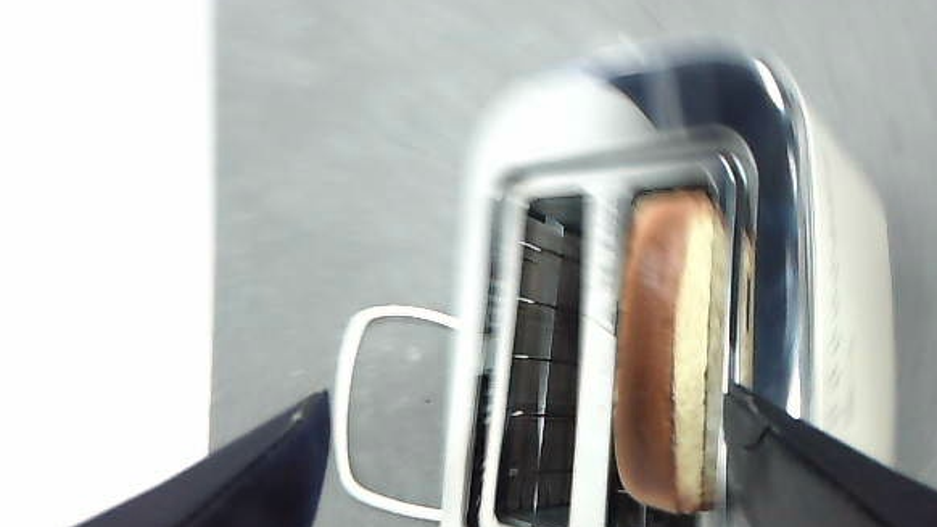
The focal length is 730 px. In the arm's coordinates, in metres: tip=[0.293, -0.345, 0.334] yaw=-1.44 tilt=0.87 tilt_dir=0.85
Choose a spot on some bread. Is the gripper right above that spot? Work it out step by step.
Bread: at (668, 350)
Going straight down, the gripper lands at: (919, 434)
Gap right in the image ≈ -0.027 m
Gap up in the image ≈ 0.025 m
Image right, in the arm's axes = (cos(yaw), sin(yaw)) = (cos(-1.44), sin(-1.44)) = (0.130, -0.991)
Image up, in the arm's axes = (-sin(yaw), cos(yaw)) = (0.991, 0.130)
Move = gap right × image right + gap up × image up = -0.027 × (0.130, -0.991) + 0.025 × (0.991, 0.130) = (0.021, 0.030) m
New position = tip + move = (0.293, -0.345) + (0.021, 0.030) = (0.314, -0.315) m
Length of the move = √(0.021² + 0.030²) = 0.037 m
Lined up (within 0.02 m)? 0.037 ≥ 0.02, so no
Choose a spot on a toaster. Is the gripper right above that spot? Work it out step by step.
Toaster: at (846, 281)
Going straight down, the gripper lands at: (919, 434)
Gap right in the image ≈ 0.004 m
Gap up in the image ≈ 0.060 m
Image right, in the arm's axes = (cos(yaw), sin(yaw)) = (cos(-1.44), sin(-1.44)) = (0.130, -0.991)
Image up, in the arm's axes = (-sin(yaw), cos(yaw)) = (0.991, 0.130)
Move = gap right × image right + gap up × image up = 0.004 × (0.130, -0.991) + 0.060 × (0.991, 0.130) = (0.060, 0.004) m
New position = tip + move = (0.293, -0.345) + (0.060, 0.004) = (0.353, -0.341) m
Length of the move = √(0.060² + 0.004²) = 0.060 m
Lined up (within 0.02 m)? 0.060 ≥ 0.02, so no
